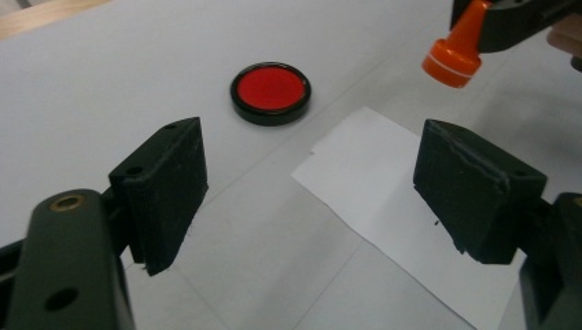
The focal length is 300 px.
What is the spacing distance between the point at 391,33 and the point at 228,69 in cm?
18.8

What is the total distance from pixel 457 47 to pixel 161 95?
22.7 centimetres

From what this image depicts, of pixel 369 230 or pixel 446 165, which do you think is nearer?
pixel 446 165

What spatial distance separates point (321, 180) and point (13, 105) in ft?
0.860

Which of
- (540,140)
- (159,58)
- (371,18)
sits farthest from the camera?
(371,18)

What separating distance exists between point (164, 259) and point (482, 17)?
0.521 feet

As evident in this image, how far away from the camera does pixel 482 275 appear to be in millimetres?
178

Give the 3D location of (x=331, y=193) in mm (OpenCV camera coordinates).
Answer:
(28, 19, 208)

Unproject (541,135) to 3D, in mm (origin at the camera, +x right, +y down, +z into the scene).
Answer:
(211, -25, 249)

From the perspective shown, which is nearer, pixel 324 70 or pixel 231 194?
pixel 231 194

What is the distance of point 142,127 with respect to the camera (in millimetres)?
238

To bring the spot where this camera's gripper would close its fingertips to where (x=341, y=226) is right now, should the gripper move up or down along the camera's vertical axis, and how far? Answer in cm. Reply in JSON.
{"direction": "down", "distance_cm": 4.4}

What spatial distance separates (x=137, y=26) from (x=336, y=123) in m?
0.248

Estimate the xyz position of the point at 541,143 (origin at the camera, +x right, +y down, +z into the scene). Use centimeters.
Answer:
(20.6, -1.8, 24.3)

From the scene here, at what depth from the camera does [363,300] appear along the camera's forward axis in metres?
0.168

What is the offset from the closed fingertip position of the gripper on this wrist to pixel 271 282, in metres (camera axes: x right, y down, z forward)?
(-0.016, 0.072, 0.064)

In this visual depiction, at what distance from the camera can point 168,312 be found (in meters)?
0.160

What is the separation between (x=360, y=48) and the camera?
1.026ft

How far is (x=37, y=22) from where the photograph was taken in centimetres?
34.9

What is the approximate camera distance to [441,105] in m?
0.266

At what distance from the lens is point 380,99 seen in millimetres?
267

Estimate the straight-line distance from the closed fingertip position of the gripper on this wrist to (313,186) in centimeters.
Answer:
10.6

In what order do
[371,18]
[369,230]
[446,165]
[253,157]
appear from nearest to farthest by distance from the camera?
[446,165] → [369,230] → [253,157] → [371,18]

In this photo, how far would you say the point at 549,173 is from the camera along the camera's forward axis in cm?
22.5

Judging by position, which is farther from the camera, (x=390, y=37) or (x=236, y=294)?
(x=390, y=37)

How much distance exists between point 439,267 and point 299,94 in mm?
162

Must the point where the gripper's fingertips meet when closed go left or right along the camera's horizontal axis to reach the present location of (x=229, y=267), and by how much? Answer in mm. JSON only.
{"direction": "left", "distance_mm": 41}
